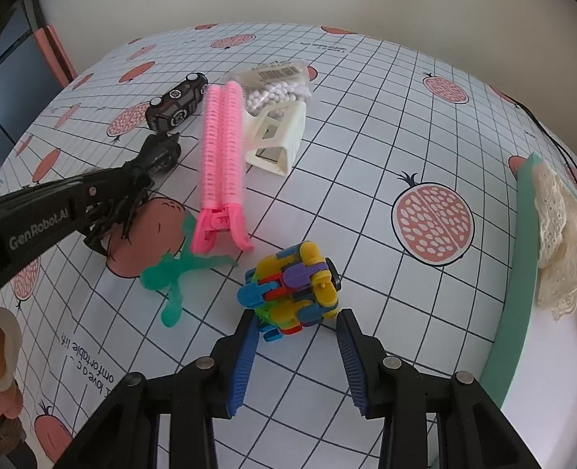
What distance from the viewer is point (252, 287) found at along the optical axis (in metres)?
0.098

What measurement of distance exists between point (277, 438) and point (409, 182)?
7.21 inches

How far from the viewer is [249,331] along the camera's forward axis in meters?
0.095

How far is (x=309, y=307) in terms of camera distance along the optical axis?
0.329ft

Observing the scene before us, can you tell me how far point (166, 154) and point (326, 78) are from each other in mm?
180

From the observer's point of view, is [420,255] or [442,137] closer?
[420,255]

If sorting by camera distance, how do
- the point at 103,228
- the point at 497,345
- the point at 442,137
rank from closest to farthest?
the point at 497,345, the point at 103,228, the point at 442,137

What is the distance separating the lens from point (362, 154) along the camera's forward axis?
17.6cm

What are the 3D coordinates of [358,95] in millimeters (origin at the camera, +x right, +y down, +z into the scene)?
(68, -139, 213)

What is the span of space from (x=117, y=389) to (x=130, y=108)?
1.046 ft

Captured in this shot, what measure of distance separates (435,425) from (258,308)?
12.3cm

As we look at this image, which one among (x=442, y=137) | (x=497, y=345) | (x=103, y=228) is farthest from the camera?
(x=442, y=137)

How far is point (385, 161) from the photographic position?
17.2 centimetres

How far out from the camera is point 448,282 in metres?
0.129

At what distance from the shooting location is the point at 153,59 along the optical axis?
0.323 metres

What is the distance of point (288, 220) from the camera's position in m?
0.154

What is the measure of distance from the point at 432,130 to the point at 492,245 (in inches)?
4.59

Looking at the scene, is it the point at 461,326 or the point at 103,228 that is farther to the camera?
the point at 103,228

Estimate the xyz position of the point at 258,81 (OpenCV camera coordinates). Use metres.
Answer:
(-0.026, -0.132, 0.184)

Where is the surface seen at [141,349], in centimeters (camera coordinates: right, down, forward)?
(-9.1, 6.9, 12.1)

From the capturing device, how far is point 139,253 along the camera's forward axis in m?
0.149

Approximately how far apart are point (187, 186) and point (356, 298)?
0.138 m
